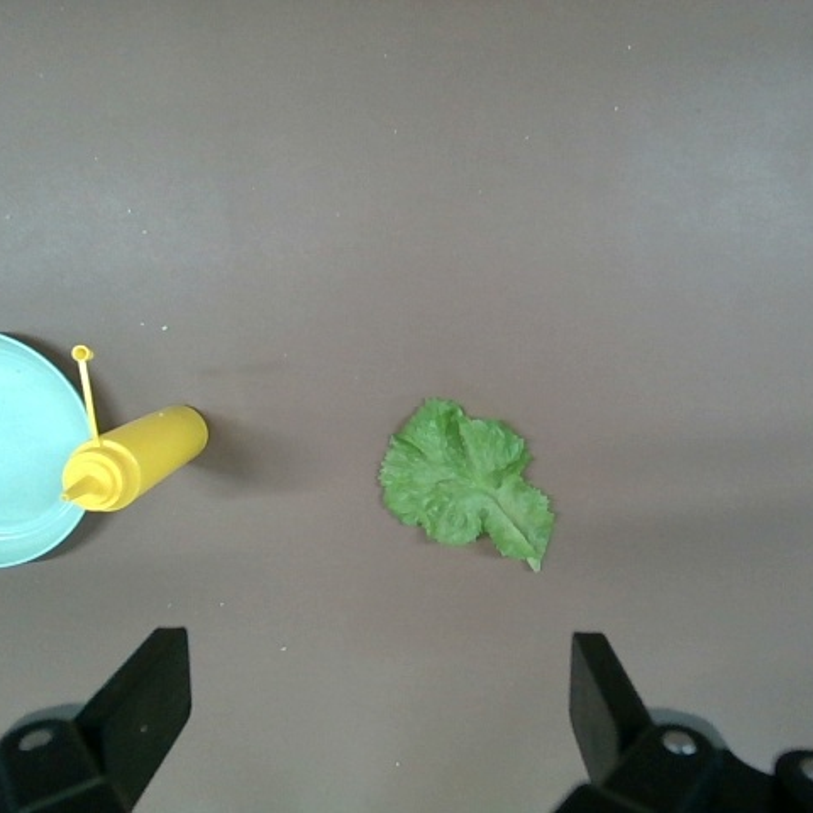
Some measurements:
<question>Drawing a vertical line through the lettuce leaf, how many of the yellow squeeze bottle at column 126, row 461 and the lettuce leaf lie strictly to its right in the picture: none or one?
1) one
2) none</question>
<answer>2</answer>
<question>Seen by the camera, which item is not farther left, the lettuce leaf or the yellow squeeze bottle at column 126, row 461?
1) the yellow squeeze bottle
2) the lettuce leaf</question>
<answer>2</answer>
